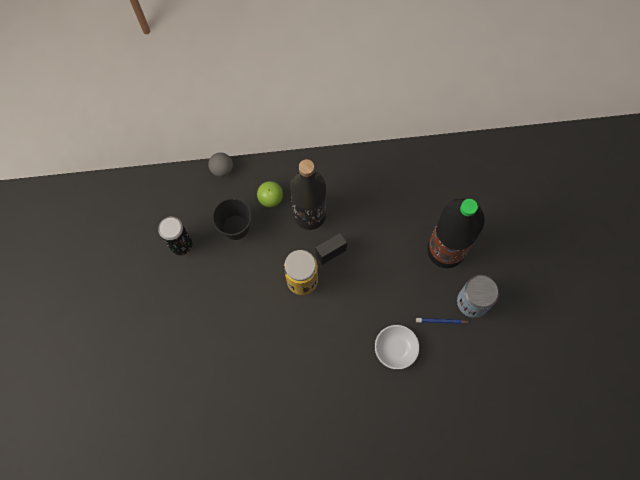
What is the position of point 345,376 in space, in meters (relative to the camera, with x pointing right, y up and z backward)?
(0.056, -0.301, -1.731)

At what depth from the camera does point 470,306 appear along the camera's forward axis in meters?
1.682

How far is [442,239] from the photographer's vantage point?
5.358 feet

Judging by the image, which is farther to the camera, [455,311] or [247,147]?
[247,147]

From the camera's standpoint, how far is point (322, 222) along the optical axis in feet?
5.966

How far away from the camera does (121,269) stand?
1.805m

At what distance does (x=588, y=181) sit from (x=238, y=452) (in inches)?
40.04

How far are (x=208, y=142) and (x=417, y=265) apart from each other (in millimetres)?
1245

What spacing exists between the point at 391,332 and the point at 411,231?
0.800ft

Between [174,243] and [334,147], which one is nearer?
[174,243]

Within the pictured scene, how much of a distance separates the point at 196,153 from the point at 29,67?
718mm

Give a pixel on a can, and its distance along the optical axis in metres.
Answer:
(175, 235), 1.686 metres

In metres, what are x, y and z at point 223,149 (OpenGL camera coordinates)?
(-0.343, 0.322, -2.792)

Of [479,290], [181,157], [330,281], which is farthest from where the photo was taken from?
[181,157]

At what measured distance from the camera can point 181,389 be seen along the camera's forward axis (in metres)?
1.727

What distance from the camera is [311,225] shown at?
179.5 cm

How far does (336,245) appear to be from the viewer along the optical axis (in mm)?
1746

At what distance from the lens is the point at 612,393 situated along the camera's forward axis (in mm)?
1715
